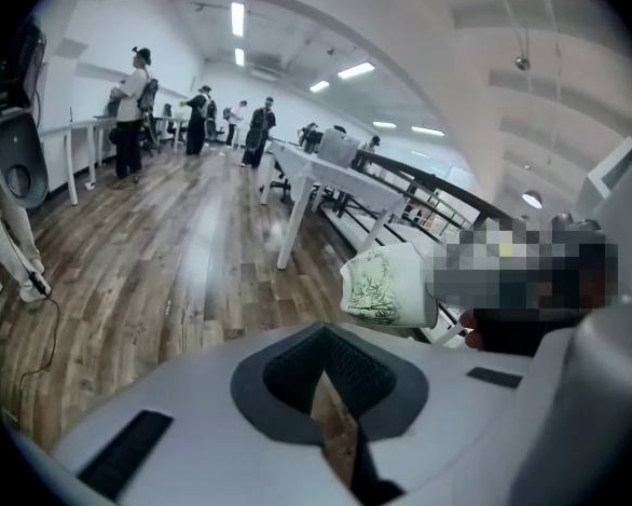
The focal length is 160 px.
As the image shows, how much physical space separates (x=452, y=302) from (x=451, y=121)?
3.47 m

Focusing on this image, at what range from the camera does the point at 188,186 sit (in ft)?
5.35

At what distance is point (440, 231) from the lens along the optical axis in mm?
3966

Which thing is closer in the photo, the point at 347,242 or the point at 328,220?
the point at 347,242

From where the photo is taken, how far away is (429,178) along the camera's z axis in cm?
103.9

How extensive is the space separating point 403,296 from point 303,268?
3.750ft

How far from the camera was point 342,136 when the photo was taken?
100.0 cm

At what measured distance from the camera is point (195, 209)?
1335 mm

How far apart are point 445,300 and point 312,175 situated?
784mm

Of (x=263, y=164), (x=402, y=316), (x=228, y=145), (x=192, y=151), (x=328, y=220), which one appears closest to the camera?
(x=402, y=316)

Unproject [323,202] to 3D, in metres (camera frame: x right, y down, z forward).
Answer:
(0.109, -0.810, 2.524)

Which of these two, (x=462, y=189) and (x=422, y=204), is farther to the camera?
(x=422, y=204)

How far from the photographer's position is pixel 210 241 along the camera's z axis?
111.1 centimetres

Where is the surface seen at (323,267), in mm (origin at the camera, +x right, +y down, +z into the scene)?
(58, 117, 1347)

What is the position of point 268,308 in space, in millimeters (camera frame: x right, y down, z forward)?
(-268, 308, 880)

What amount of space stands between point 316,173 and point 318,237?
990 millimetres

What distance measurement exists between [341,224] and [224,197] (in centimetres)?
143.3

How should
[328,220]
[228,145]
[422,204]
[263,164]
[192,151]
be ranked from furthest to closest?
[228,145]
[263,164]
[192,151]
[328,220]
[422,204]

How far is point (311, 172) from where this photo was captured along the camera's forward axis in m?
0.74

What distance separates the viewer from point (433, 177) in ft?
3.32

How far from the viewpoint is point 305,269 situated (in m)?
1.25

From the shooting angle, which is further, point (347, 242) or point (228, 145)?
point (228, 145)

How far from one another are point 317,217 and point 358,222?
0.59 metres
